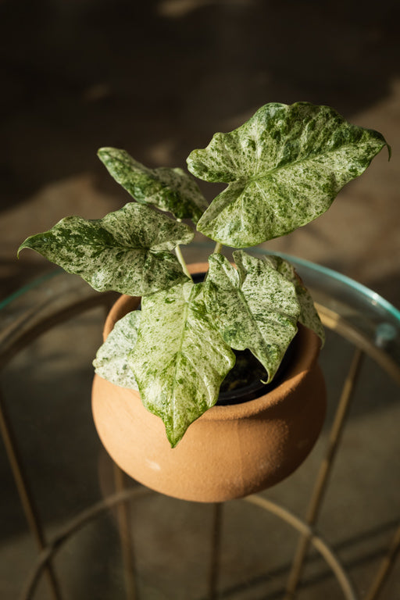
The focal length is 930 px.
How wide is the terracotta pot from the gripper's point of view? No need to be exact.
=> 17 centimeters
Could you tell me the width of the clay pot rim? No need to be exact.
=> 14 centimeters
The potted plant width? No need to be exact.
=> 27 centimeters
Range to the potted plant? No need to be exact.
=> 61 centimeters
Camera-to-clay pot rim range? No need to be exact.
=> 64 centimeters
